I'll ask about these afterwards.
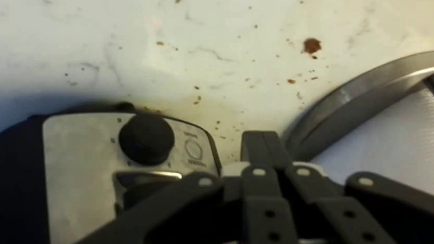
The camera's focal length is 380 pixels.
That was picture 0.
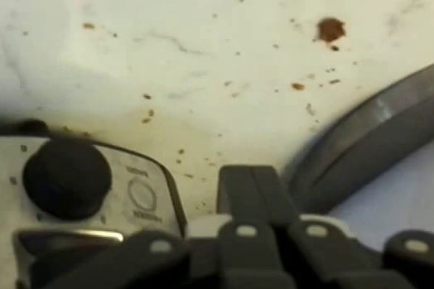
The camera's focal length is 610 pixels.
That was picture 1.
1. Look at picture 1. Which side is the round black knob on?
Left.
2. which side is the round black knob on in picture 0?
Left.
